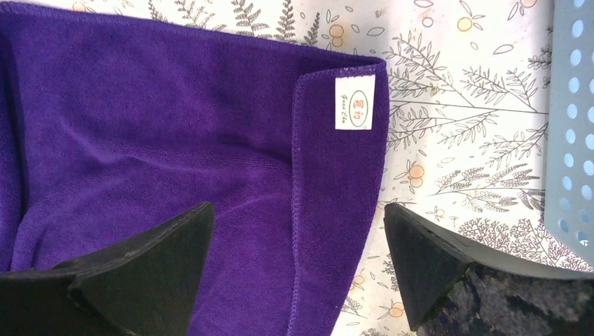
**Question:** Is the white tag at x=354, y=101 leftwards compared to the claw? Answer yes or no.
**Answer:** No.

**Question:** Tool tip moves 3 centimeters along its heading. Still short of the white tag at x=354, y=101 afterwards? Answer yes or no.
**Answer:** Yes.

**Question:** After a 13 centimeters push forward along its pointing axis, is the end effector still shy of the blue basket at x=570, y=105? Answer yes or no.
**Answer:** No.

**Question:** For alignment with the blue basket at x=570, y=105, what lateral step should the arm take? Measure in cm.
**Answer:** To line the gripper up with the blue basket at x=570, y=105, it needs to move 15.6 centimeters to the right.

